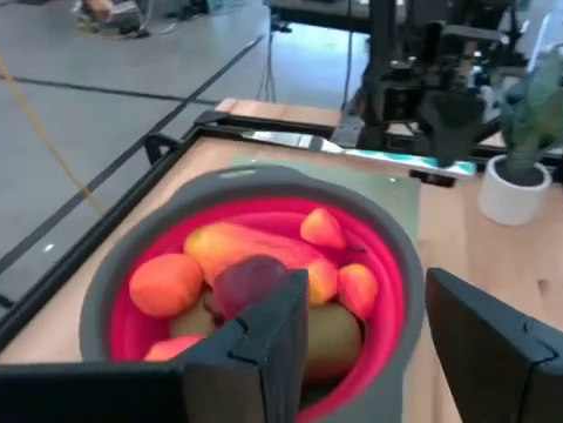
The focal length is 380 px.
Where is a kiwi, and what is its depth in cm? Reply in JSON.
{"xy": [333, 346], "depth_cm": 23.3}
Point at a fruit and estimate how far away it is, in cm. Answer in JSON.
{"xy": [167, 280], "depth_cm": 23.1}
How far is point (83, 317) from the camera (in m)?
0.203
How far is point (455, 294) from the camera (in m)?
0.086
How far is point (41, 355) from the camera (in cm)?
43.1
